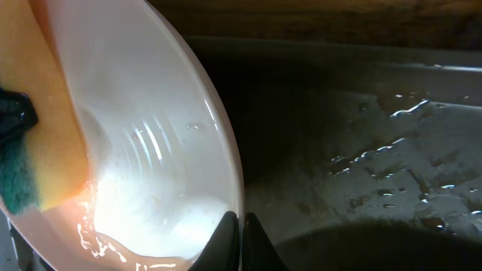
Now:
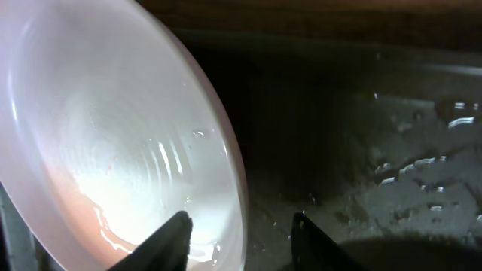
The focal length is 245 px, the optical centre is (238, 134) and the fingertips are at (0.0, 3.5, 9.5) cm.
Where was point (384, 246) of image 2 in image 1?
[340, 234]
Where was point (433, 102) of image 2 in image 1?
[375, 94]
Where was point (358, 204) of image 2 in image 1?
[318, 195]
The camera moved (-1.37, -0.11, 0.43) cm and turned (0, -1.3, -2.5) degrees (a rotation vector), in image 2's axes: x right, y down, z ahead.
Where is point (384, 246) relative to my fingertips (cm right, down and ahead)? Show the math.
Same point in image 1: (340, 234)
Lens distortion: small
Corrected for the turn = (340, 234) rotated by (0, 1.3, 2.5) degrees = (342, 239)
Parallax in x = 342 - 384 = -42 px
Pixels from centre = 342 - 238 = 104 px
Depth = (focal length * move right - pixels from centre * move ahead) / parallax = (245 * (-1.37) - 104 * 0.43) / (-42) = (-335.65 - 44.72) / (-42) = -380.37 / (-42) = 9.1 cm
Right of the camera = (x - centre x) * depth / focal length = (384 - 238) * 9.1 / 245 = 5.4 cm
Down from the camera = (y - centre y) * depth / focal length = (246 - 134) * 9.1 / 245 = 4.2 cm
From the fingertips = (right, down, depth) - fingertips = (5.4, 4.2, 9.1) - (0.0, 3.5, 9.5) = (5.4, 0.7, -0.4) cm
Between the fingers? no
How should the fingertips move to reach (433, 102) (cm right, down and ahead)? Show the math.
Same point in image 1: (375, 94)
Lens distortion: small
Corrected for the turn = (375, 94) rotated by (0, 1.3, 2.5) degrees = (384, 100)
Parallax in x = 384 - 433 = -49 px
Pixels from centre = 384 - 238 = 146 px
Depth = (focal length * move right - pixels from centre * move ahead) / parallax = (245 * (-1.37) - 146 * 0.43) / (-49) = (-335.65 - 62.78) / (-49) = -398.43 / (-49) = 8.1 cm
Right of the camera = (x - centre x) * depth / focal length = (433 - 238) * 8.1 / 245 = 6.4 cm
Down from the camera = (y - centre y) * depth / focal length = (102 - 134) * 8.1 / 245 = -1.1 cm
From the fingertips = (right, down, depth) - fingertips = (6.4, -1.1, 8.1) - (0.0, 3.5, 9.5) = (6.4, -4.6, -1.4) cm
Between the fingers? no
